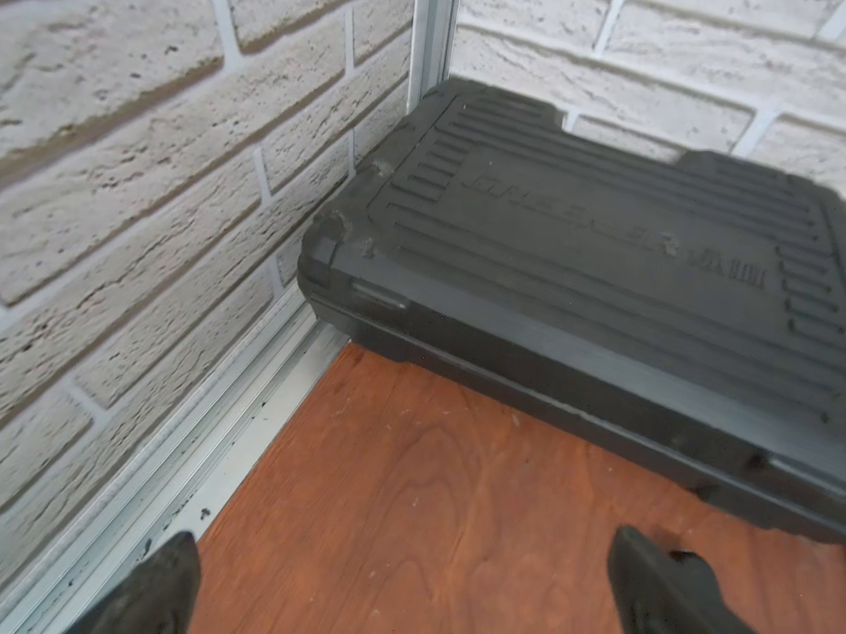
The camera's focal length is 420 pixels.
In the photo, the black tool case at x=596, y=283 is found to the right of the gripper.
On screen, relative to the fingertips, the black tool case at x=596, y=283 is higher.
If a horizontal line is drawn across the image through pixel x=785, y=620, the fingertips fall above it.
